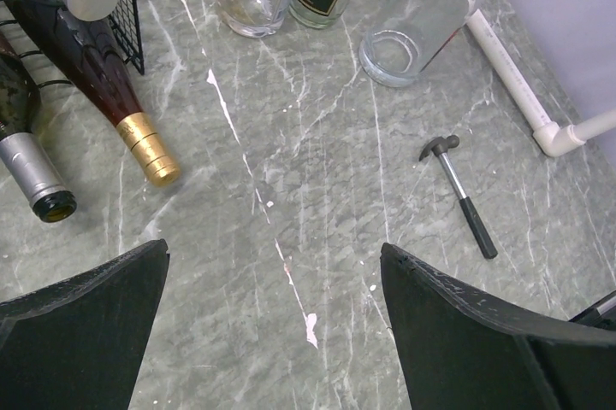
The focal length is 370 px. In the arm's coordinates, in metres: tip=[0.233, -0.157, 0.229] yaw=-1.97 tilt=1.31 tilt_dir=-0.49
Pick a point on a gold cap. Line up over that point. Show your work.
Gold cap: pixel (136, 130)
Spot straight below the gripper: (207, 315)
Error right in the image: about -0.081 m
Error up in the image: about 0.144 m
Image right, in the arm's axes = (cos(yaw), sin(yaw)) = (cos(-1.97), sin(-1.97)) = (-0.389, -0.921)
Image up, in the arm's axes = (-sin(yaw), cos(yaw)) = (0.921, -0.389)
Move = error right * image right + error up * image up = -0.081 * (-0.389, -0.921) + 0.144 * (0.921, -0.389) = (0.164, 0.019) m
New position = tip + move = (0.233, -0.157) + (0.164, 0.019) = (0.397, -0.138) m
Distance to move = sqrt(0.164^2 + 0.019^2) = 0.165 m
Lined up before moving (within 0.02 m)? 0.165 >= 0.02, so no
